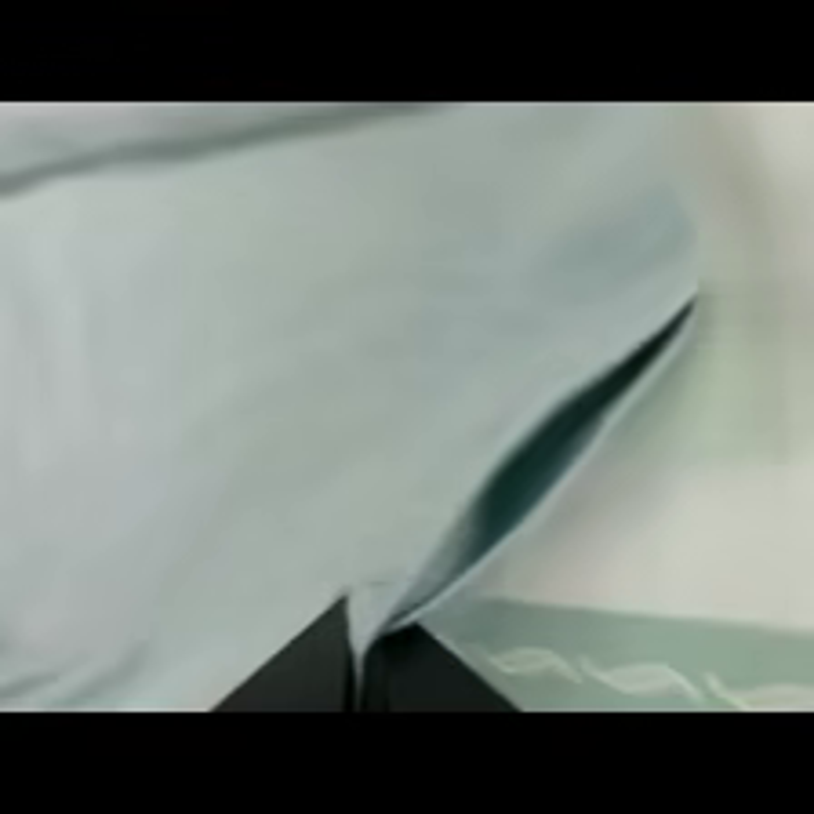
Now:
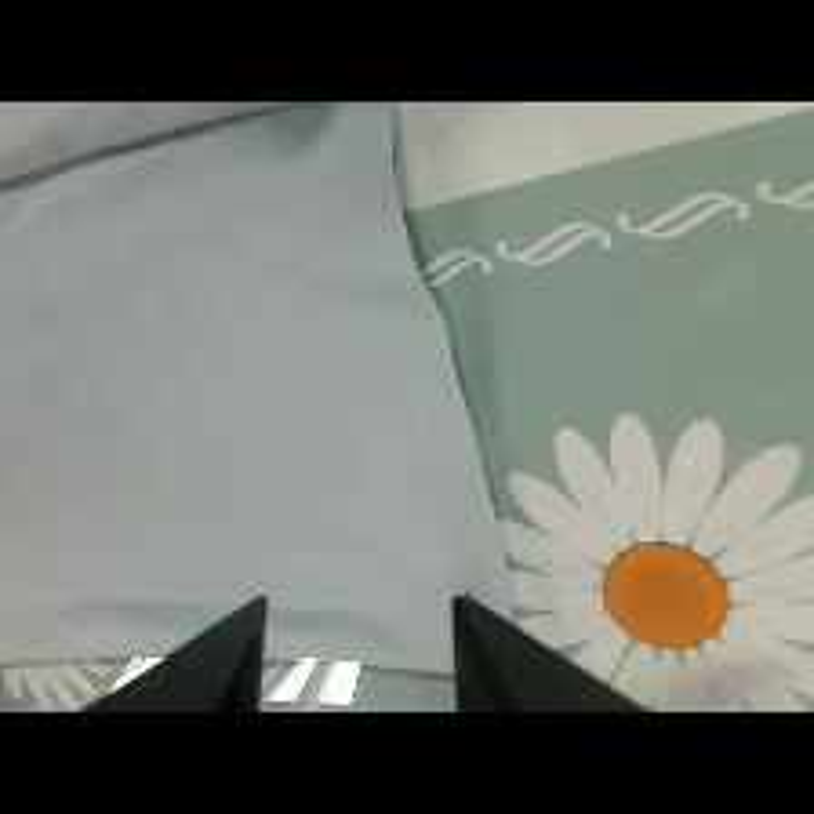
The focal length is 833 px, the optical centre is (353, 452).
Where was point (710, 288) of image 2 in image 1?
out of view
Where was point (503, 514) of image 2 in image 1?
out of view
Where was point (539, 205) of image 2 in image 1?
out of view
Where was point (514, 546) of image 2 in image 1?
out of view
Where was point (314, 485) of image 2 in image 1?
out of view
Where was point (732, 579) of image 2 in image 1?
out of view
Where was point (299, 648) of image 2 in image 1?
out of view
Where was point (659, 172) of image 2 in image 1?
out of view
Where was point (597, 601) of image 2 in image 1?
out of view
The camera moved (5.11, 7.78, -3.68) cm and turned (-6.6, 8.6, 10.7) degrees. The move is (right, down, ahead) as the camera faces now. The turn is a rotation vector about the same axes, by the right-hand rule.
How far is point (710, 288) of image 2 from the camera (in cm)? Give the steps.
In image 1: out of view, so can't triangulate
Estimated depth ~ 23.0 cm
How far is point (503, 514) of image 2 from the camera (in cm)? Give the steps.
In image 1: out of view, so can't triangulate
Estimated depth ~ 28.2 cm
